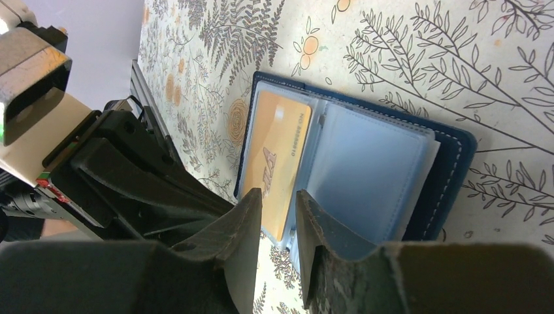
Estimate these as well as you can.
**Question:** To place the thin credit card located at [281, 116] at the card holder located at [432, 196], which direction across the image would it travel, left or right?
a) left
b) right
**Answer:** b

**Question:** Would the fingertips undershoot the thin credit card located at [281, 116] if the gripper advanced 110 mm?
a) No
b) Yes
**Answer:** a

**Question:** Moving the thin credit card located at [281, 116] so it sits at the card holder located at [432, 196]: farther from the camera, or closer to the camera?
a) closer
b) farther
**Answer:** a

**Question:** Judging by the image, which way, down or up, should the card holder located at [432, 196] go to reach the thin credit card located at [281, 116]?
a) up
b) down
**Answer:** a

